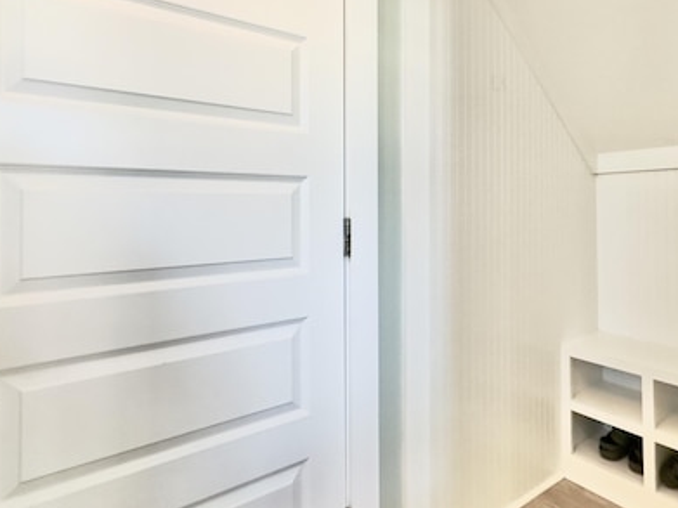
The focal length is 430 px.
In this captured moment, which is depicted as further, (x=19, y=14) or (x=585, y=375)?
(x=585, y=375)

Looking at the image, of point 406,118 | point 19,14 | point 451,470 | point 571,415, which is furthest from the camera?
point 571,415

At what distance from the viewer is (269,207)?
110 centimetres

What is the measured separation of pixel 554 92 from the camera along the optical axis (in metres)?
1.63

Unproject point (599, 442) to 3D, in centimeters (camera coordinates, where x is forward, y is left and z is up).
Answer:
(181, -115, -82)

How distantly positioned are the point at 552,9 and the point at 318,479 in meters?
1.69

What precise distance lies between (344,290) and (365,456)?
18.5 inches

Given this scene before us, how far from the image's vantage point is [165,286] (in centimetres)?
101

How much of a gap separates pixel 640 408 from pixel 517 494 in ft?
2.01

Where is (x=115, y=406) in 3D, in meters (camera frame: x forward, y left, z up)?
(0.99, 0.42, -0.29)

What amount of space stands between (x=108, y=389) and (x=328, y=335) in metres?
0.47

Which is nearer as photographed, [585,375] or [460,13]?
[460,13]

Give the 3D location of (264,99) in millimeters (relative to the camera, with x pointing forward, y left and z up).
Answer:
(1056, 169, 381)

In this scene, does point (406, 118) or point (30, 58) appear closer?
point (30, 58)

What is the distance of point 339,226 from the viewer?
1181mm

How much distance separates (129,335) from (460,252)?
3.11ft

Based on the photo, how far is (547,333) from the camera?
1729 mm

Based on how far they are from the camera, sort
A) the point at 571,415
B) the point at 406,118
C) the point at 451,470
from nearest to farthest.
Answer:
the point at 406,118
the point at 451,470
the point at 571,415

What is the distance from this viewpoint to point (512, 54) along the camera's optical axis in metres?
1.51

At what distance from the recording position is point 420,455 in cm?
137

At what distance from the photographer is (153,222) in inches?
38.6

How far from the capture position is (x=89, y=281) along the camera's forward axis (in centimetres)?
95

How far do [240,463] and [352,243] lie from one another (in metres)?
0.58
